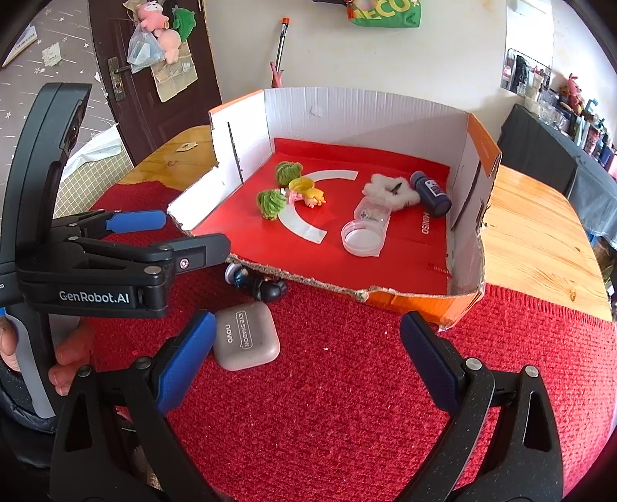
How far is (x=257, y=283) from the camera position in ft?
0.594

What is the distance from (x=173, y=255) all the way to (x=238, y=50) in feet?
5.329

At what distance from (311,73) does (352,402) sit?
56.70 inches

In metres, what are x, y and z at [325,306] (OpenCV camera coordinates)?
(0.015, 0.048, 0.184)

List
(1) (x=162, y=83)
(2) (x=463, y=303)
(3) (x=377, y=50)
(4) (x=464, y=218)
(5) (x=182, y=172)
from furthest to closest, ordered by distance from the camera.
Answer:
(1) (x=162, y=83) > (3) (x=377, y=50) > (5) (x=182, y=172) > (4) (x=464, y=218) > (2) (x=463, y=303)

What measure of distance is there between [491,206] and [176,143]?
65.2cm

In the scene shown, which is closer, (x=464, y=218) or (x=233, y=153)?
(x=464, y=218)

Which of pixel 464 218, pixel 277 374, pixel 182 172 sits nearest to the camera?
pixel 277 374

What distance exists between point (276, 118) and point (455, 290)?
310 mm

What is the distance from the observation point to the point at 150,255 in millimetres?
89

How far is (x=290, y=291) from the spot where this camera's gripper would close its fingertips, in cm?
6.7

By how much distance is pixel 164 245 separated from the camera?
9.9 cm

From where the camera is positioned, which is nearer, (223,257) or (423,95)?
(223,257)

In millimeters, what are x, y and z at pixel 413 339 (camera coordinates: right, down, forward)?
(46, 40, 89)

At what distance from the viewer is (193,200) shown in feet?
0.774

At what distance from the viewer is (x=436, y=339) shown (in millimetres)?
78

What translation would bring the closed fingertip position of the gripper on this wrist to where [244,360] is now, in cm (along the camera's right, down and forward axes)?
(-4.3, 4.0, 1.4)

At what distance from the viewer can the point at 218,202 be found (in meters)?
0.277

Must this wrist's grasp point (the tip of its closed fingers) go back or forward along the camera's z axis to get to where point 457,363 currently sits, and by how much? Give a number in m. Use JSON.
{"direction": "back", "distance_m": 0.065}

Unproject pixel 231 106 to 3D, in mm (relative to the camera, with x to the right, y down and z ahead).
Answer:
(-89, -166, 238)

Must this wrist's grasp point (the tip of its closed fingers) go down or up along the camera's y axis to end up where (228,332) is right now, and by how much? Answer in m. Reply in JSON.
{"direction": "down", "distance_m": 0.025}

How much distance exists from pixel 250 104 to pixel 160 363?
305 millimetres

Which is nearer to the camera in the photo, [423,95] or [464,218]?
[464,218]

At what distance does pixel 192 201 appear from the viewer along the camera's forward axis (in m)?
0.235

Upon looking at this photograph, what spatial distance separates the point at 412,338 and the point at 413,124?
0.253 metres

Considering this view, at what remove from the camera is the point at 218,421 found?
4.99 inches

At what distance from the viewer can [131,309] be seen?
0.079 metres
